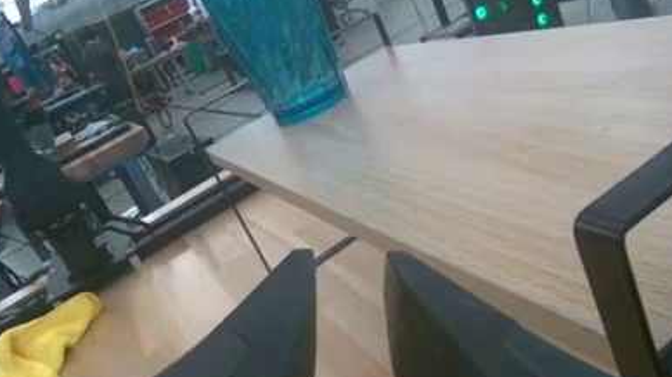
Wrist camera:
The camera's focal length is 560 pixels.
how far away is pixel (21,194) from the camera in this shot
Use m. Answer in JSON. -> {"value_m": 0.657}
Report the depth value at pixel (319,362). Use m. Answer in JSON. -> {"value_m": 0.406}
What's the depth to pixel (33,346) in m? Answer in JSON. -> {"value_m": 0.579}
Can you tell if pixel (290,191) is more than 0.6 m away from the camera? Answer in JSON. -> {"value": false}
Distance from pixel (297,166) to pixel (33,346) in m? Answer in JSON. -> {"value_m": 0.431}
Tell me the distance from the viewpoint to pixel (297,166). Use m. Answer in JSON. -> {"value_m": 0.325}
